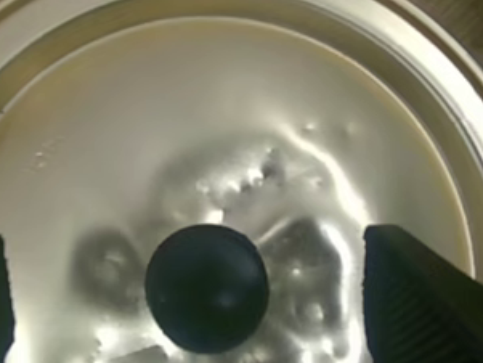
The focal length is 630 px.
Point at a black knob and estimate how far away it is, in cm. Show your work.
Location: (204, 288)
Edges: (178, 230), (237, 346)
Apparent span = √((237 - 178)² + (346 - 230)²) = 130 px
Actual span ≈ 2.6 cm
Distance from the camera = focal length × actual span / apparent span = 630 × 2.6 / 130 = 12.6 cm
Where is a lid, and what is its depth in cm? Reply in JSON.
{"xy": [219, 140], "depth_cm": 15.2}
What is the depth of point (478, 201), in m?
0.157
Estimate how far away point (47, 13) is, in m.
0.150
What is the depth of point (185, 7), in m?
0.159
